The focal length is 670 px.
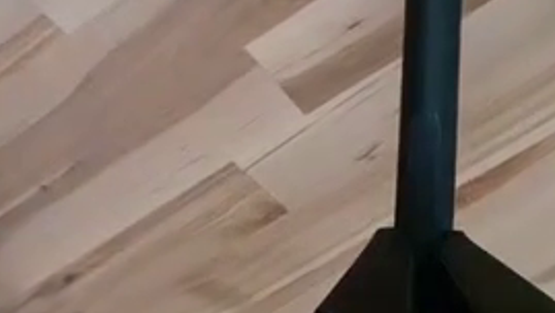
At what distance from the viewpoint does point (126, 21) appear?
0.260 m

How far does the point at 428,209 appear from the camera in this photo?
9.8 cm

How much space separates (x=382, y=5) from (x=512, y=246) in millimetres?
178

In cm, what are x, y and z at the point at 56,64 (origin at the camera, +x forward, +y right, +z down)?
(27.0, -8.3, -3.5)

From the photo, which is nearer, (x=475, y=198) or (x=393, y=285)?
(x=393, y=285)

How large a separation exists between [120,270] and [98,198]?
0.163 ft

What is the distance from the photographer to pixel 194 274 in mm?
355

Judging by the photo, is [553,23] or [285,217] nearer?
[553,23]

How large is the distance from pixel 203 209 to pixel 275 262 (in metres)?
0.055

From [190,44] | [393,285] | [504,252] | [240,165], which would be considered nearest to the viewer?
[393,285]

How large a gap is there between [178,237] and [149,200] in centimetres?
2.8

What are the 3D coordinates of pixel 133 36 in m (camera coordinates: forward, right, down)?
(0.264, -0.054, -0.046)

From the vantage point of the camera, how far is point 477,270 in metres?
0.084

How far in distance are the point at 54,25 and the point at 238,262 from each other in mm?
152

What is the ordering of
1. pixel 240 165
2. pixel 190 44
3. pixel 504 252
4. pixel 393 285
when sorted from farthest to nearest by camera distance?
pixel 504 252 > pixel 240 165 > pixel 190 44 > pixel 393 285

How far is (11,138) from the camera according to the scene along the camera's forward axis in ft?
0.952

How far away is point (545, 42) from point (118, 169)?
196 millimetres

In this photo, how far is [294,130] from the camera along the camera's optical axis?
11.80 inches

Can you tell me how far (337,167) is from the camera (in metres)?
0.316

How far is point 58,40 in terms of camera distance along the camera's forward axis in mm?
262

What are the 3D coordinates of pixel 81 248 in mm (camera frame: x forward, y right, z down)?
(335, -91, 44)

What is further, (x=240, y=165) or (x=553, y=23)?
(x=240, y=165)

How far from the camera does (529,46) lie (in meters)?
0.280
